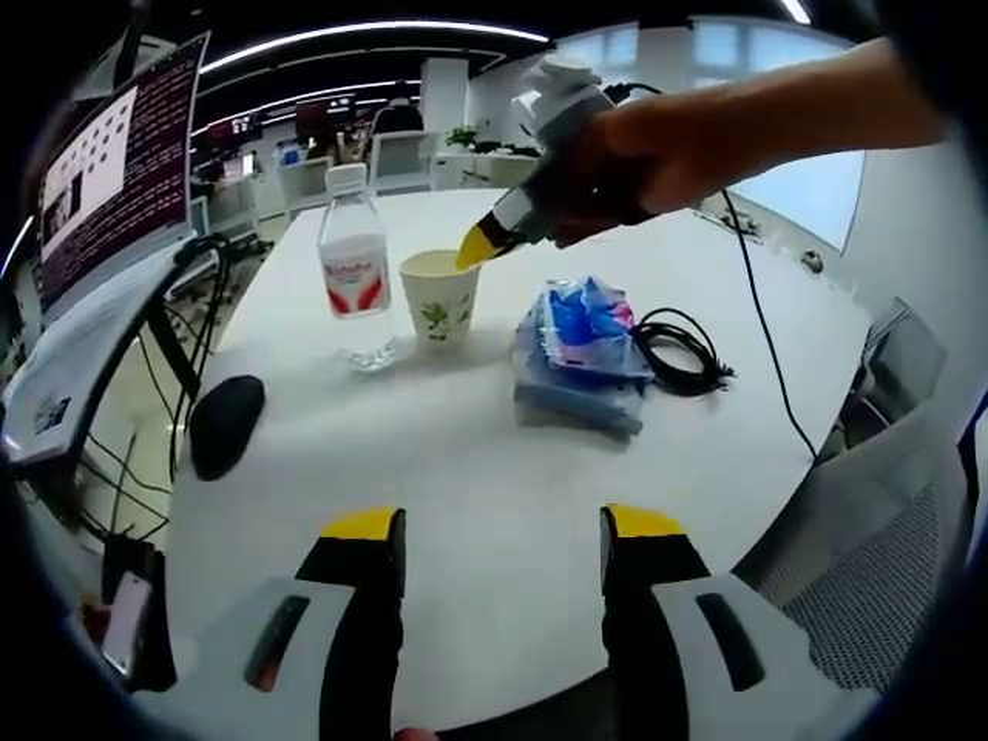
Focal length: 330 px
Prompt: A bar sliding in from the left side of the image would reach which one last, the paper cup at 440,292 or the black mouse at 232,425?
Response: the paper cup

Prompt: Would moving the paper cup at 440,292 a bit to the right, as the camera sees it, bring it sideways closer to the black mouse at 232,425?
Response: no

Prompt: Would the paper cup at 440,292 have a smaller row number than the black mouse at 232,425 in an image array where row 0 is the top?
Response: yes

